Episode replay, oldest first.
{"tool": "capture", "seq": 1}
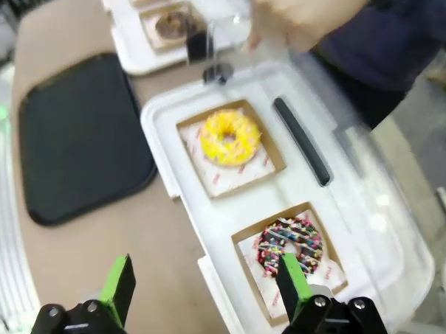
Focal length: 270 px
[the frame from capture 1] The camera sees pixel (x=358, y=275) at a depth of 14.3 inches.
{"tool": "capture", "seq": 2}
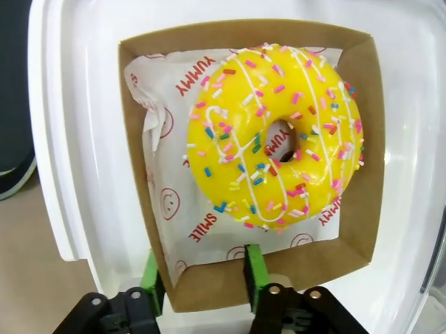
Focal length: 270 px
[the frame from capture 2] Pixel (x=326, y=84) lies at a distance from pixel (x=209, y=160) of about 2.5 inches.
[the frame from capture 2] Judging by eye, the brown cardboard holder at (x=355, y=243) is 6.1 inches from the camera.
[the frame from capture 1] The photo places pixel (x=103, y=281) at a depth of 14.1 inches.
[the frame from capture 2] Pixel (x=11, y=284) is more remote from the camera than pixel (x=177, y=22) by 0.9 inches.
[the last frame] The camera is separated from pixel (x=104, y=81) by 5.1 inches.
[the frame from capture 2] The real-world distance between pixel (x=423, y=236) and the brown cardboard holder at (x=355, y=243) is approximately 4.4 inches.
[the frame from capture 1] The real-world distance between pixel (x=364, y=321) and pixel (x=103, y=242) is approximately 15.5 inches.
